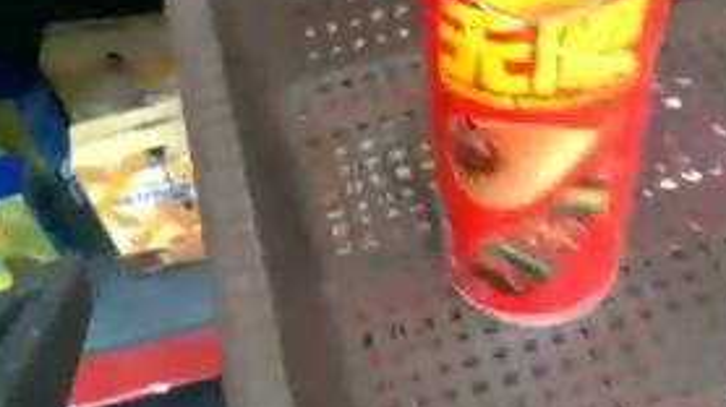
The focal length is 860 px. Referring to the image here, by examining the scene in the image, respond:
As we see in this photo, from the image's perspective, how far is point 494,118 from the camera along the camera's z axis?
0.243 meters

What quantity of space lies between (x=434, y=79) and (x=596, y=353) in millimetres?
124

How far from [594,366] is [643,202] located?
8.1cm

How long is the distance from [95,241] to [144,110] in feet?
0.433

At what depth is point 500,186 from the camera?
0.860ft

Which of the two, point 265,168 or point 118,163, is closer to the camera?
point 265,168

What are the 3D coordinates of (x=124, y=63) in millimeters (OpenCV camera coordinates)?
(-185, -107, 679)

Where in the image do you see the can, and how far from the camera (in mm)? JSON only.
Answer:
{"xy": [547, 87], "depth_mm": 230}

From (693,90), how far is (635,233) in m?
0.090

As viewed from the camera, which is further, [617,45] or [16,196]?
[16,196]

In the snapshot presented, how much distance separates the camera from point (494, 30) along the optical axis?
22.0 centimetres

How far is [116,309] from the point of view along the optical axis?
68.0 centimetres

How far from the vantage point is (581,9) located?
0.210 m

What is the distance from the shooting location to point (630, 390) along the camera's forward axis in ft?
0.975

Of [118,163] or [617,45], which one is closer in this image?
[617,45]

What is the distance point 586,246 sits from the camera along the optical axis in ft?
0.937

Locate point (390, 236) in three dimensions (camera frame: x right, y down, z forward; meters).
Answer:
(0.012, 0.014, 0.351)

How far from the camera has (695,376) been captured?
29.7 centimetres
